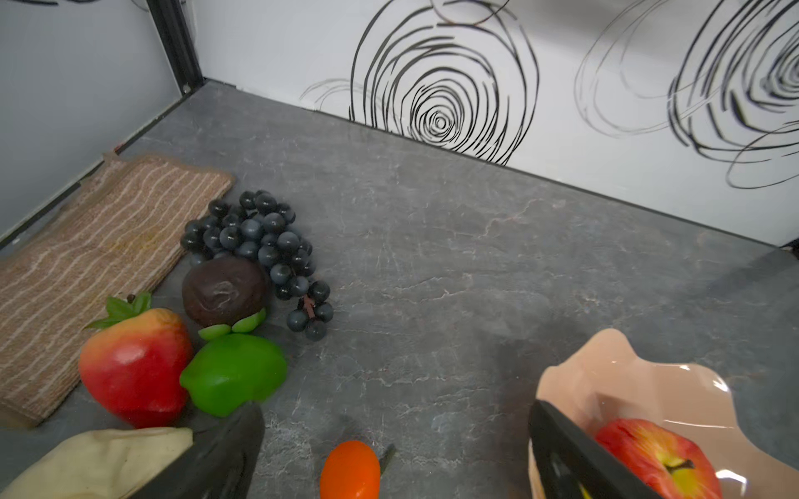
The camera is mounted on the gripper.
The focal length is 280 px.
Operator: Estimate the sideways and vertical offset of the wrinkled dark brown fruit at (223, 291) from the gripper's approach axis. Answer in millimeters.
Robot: left: 131 and down: 32
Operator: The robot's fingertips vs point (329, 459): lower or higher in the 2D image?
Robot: higher
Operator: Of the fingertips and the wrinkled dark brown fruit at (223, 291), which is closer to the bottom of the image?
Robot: the fingertips
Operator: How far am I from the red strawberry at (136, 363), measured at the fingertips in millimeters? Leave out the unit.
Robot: 193
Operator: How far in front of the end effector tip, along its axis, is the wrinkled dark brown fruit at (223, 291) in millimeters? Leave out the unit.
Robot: 119
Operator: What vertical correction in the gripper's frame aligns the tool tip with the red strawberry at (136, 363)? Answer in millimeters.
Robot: down: 54
